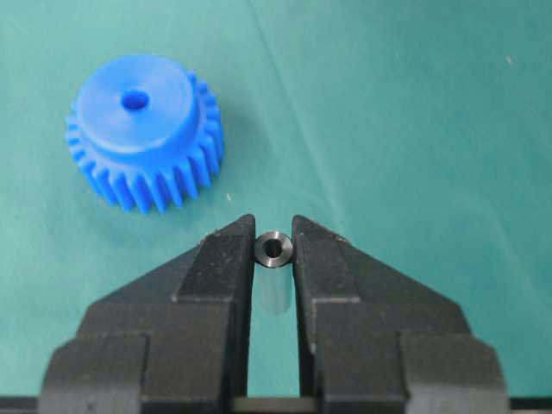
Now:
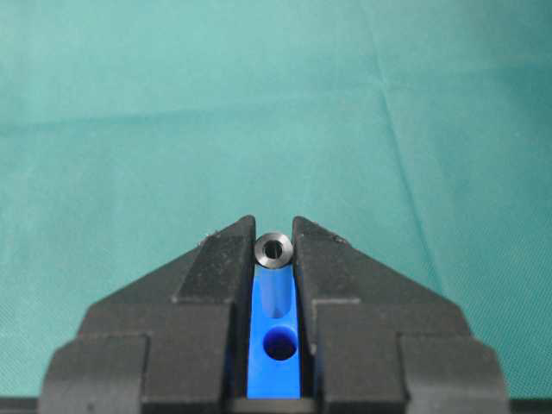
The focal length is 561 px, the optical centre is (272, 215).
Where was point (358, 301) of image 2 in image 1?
on the gripper
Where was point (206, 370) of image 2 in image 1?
on the gripper
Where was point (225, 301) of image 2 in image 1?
on the gripper
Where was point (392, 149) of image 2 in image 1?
out of view
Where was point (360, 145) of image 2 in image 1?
out of view
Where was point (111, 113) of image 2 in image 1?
out of view
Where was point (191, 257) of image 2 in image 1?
on the gripper
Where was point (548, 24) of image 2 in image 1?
out of view
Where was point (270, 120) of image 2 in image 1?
out of view
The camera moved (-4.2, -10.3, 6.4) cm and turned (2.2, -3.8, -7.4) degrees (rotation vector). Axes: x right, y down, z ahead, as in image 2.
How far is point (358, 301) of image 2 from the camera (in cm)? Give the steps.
Match in image 1: it moves with the camera, so can't triangulate
Estimated depth: about 9.5 cm
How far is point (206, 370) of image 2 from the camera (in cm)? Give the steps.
Match in image 1: it moves with the camera, so can't triangulate
Estimated depth: about 8.0 cm
